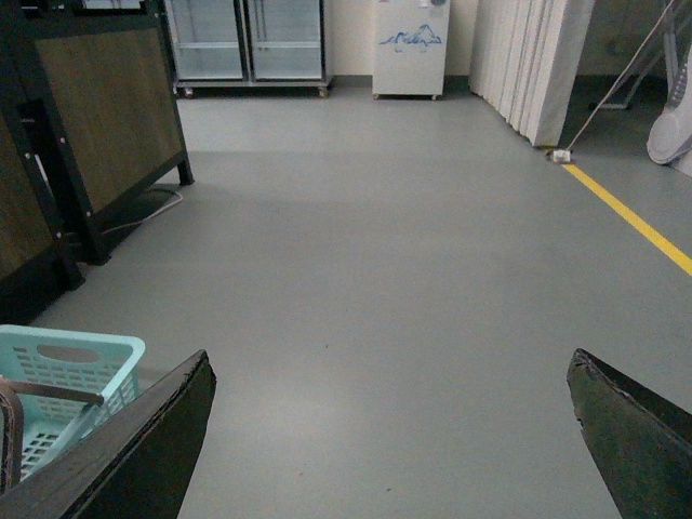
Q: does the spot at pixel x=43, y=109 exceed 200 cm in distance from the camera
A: No.
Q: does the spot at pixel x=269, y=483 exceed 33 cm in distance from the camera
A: Yes.
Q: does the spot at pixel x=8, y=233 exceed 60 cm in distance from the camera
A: Yes.
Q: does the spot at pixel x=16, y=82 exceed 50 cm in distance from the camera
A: Yes.
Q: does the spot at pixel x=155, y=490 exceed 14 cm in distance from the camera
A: No.
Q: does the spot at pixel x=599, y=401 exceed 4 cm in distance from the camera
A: Yes.
